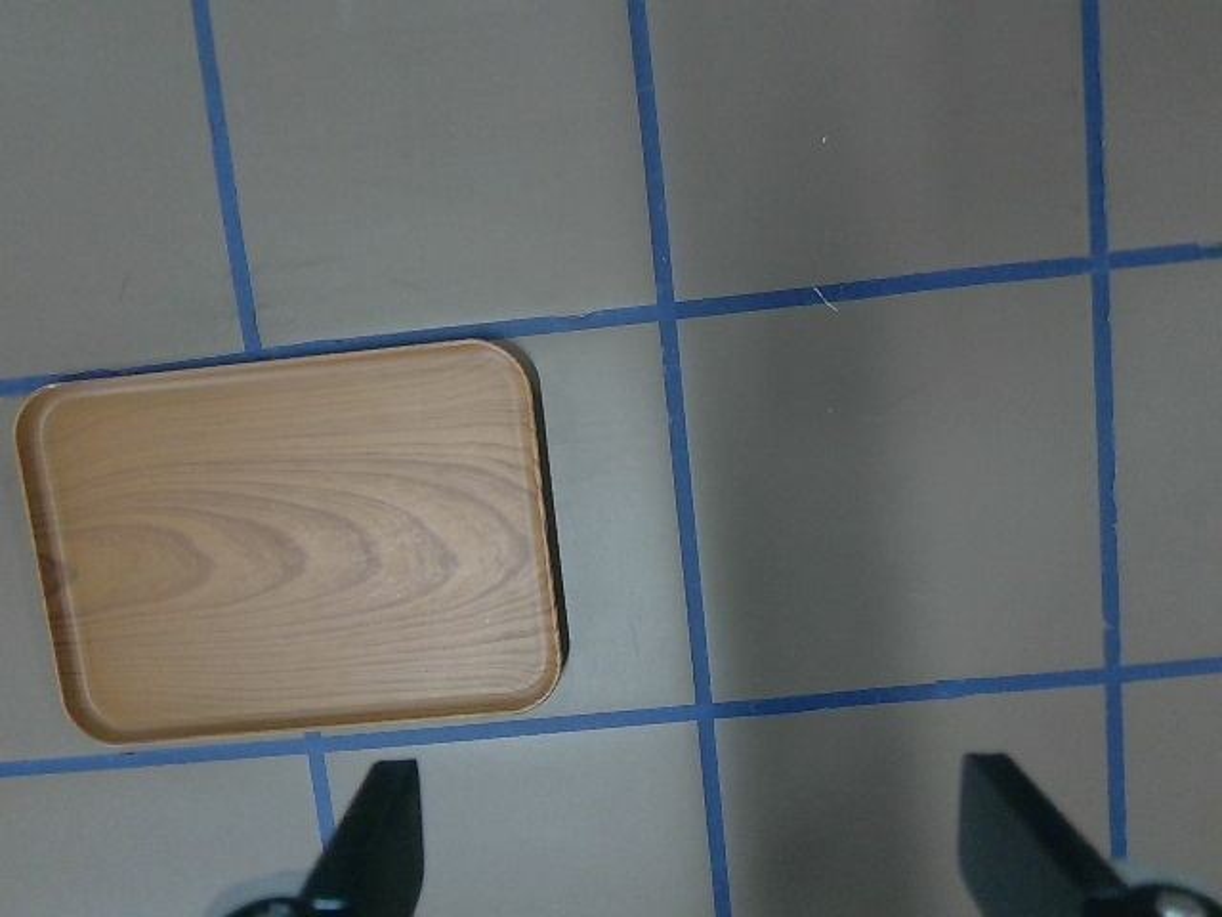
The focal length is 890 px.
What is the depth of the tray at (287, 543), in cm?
54.7
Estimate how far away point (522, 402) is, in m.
0.514
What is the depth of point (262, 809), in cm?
55.6
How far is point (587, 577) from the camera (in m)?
0.529
